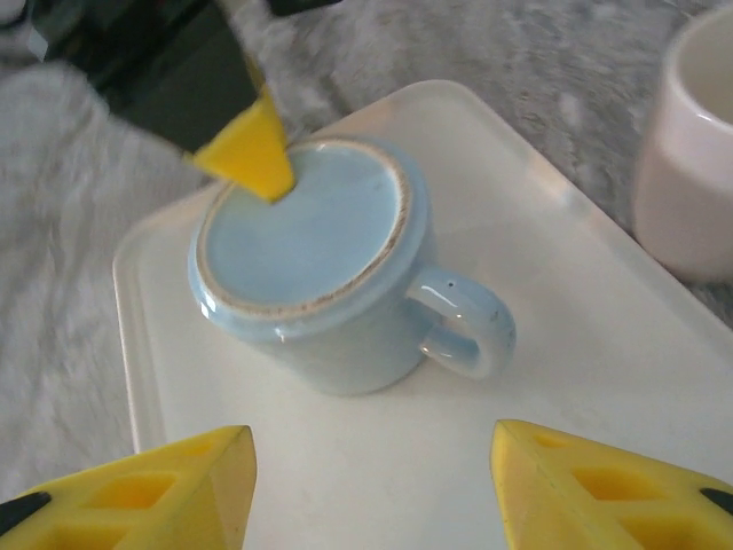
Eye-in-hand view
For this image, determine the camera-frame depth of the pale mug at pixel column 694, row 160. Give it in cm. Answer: Approx. 15.8 centimetres
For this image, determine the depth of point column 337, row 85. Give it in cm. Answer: Approx. 36.6 centimetres
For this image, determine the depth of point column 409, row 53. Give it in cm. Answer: Approx. 36.7 centimetres
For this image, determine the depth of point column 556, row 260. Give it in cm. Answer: Approx. 23.8 centimetres
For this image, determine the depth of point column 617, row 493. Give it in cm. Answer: Approx. 7.2 centimetres
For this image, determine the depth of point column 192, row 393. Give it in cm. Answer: Approx. 24.6 centimetres
